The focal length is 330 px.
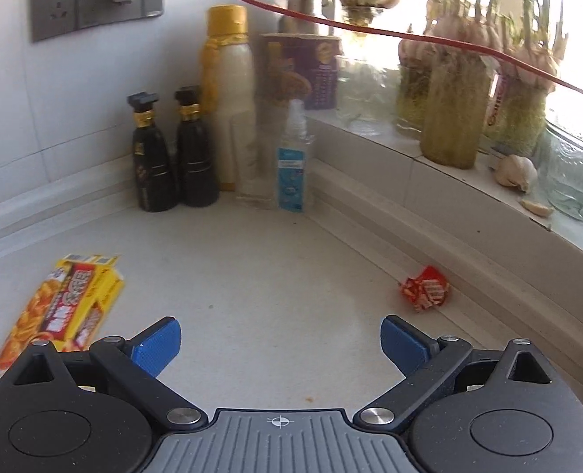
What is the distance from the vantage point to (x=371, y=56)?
1.145 feet

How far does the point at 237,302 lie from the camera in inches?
11.46

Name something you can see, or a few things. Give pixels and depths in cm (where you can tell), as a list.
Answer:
- crumpled red wrapper (425, 289): 28.2 cm
- red cable (370, 31)

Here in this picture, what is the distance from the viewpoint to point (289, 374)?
0.767ft

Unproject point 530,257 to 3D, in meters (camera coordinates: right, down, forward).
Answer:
(0.201, 0.016, 0.222)

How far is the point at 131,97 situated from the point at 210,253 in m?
0.215

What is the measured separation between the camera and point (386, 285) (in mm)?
315

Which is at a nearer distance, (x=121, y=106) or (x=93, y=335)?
(x=93, y=335)

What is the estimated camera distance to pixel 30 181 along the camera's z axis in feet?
1.088

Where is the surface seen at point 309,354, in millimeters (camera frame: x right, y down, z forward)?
(14, 94, 249)

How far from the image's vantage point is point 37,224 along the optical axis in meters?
0.350

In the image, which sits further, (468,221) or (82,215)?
(82,215)

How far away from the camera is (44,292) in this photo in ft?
0.813

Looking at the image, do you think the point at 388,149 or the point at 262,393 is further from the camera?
the point at 388,149

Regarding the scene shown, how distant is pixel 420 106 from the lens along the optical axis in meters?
0.322

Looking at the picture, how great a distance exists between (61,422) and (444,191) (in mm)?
308

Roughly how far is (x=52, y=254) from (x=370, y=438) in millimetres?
417

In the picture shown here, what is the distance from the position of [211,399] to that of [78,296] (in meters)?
0.154
